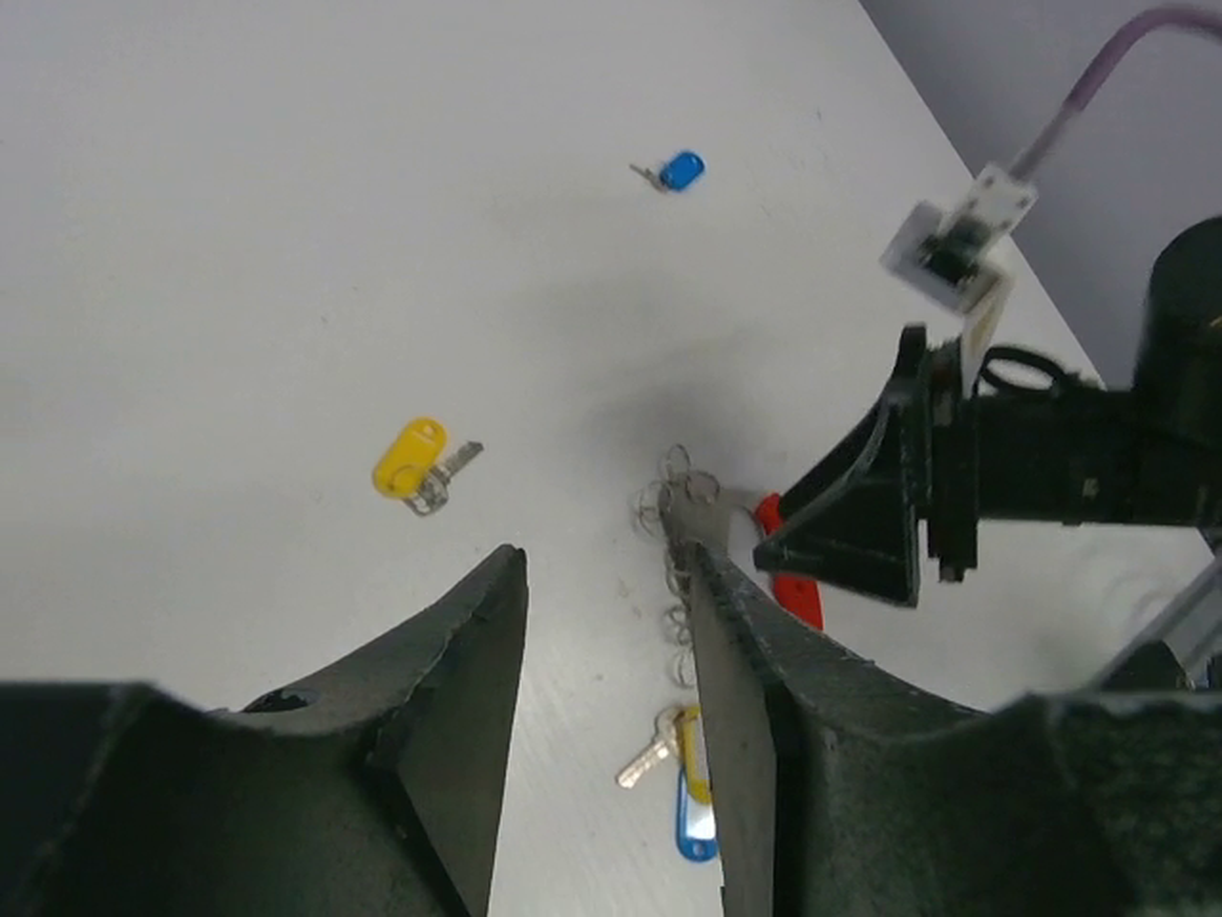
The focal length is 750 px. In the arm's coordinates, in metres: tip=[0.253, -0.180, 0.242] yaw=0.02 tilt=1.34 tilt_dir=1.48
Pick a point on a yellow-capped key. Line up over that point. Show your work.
Yellow-capped key: at (413, 453)
Spot straight below the gripper: (402, 699)
Offset right in the image ≈ -0.011 m
Offset up in the image ≈ 0.120 m
Image right, in the arm's axes = (cos(yaw), sin(yaw)) = (cos(0.02), sin(0.02)) = (1.000, 0.020)
Image up, in the arm's axes = (-sin(yaw), cos(yaw)) = (-0.020, 1.000)
Move = offset right × image right + offset up × image up = -0.011 × (1.000, 0.020) + 0.120 × (-0.020, 1.000) = (-0.013, 0.120) m
New position = tip + move = (0.253, -0.180) + (-0.013, 0.120) = (0.240, -0.060) m
Length of the move = √((-0.013)² + 0.120²) = 0.121 m
Lined up before moving (within 0.02 m)? 0.121 ≥ 0.02, so no
